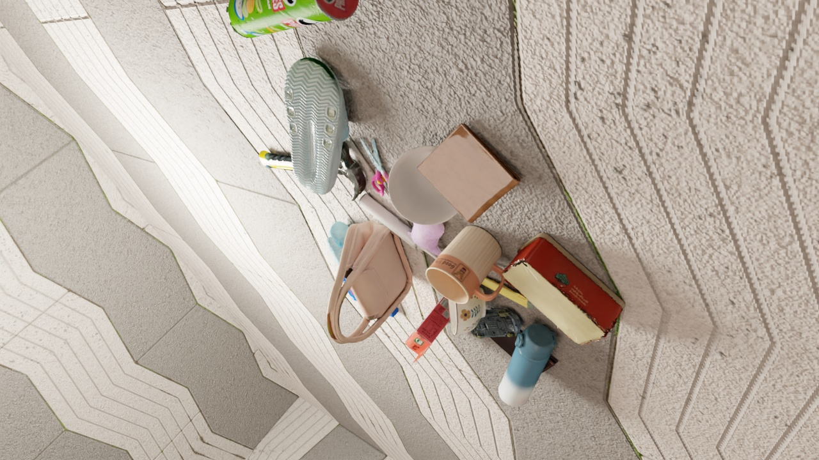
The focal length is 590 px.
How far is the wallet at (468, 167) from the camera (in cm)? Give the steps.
Edge pixels: (439, 143), (495, 202)
Physical span ≈ 11.3 cm
Apparent span = √((495 − 439)² + (202 − 143)²) = 81 px
Depth = focal length × physical span / apparent span = 590 × 11.3 / 81 = 82.3 cm
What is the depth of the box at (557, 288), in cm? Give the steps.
Edge pixels: (519, 250), (609, 331)
Physical span ≈ 18.2 cm
Apparent span = √((609 − 519)² + (331 − 250)²) = 121 px
Depth = focal length × physical span / apparent span = 590 × 18.2 / 121 = 88.7 cm
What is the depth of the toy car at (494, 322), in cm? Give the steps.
Edge pixels: (471, 331), (521, 329)
Physical span ≈ 9.6 cm
Apparent span = √((521 − 471)² + (331 − 329)²) = 50 px
Depth = focal length × physical span / apparent span = 590 × 9.6 / 50 = 113.3 cm
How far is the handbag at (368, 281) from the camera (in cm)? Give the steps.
Edge pixels: (376, 222), (346, 343)
Physical span ≈ 24.8 cm
Apparent span = √((376 − 346)² + (343 − 222)²) = 125 px
Depth = focal length × physical span / apparent span = 590 × 24.8 / 125 = 117.1 cm
